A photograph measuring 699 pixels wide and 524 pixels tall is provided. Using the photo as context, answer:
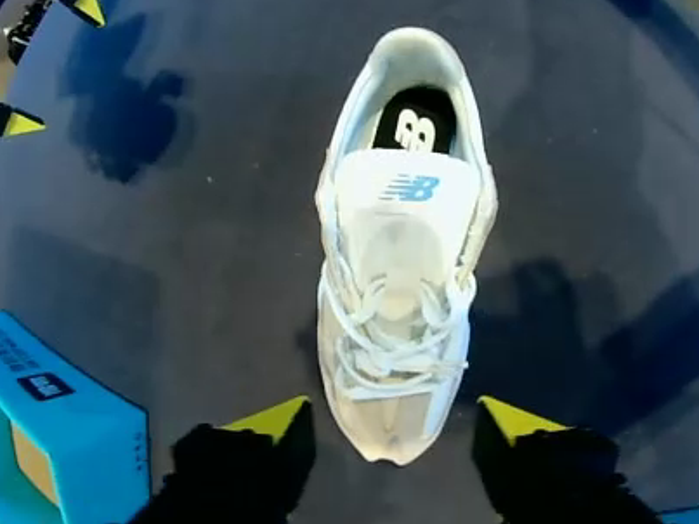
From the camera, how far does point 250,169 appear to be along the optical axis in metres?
0.31

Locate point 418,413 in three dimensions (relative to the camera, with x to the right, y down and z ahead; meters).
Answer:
(0.041, 0.095, 0.212)

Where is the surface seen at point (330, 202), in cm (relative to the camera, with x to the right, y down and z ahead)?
(-1.0, -3.1, 18.9)

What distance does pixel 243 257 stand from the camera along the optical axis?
0.31m

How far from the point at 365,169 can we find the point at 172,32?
1.231 feet

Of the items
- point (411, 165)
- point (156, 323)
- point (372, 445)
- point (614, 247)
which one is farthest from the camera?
point (156, 323)

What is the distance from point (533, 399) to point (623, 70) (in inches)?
13.16

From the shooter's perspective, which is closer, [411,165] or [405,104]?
[411,165]

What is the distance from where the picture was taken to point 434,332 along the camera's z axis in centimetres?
18.7

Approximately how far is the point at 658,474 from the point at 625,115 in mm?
364

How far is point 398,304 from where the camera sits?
0.619 feet

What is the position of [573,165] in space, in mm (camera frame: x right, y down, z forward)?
(188, -83, 263)

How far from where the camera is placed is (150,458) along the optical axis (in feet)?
1.05

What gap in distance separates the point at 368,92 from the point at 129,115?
0.32 metres

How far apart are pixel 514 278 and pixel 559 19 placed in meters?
0.28

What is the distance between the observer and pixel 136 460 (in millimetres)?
297

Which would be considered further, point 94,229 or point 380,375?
point 94,229

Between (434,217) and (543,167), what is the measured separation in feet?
0.52

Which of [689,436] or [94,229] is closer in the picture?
[689,436]

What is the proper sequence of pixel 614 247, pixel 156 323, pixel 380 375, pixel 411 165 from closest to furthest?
pixel 411 165
pixel 380 375
pixel 614 247
pixel 156 323

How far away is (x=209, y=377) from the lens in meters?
0.31

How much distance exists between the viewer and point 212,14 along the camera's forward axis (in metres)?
0.34

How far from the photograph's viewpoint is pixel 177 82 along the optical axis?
13.44 inches
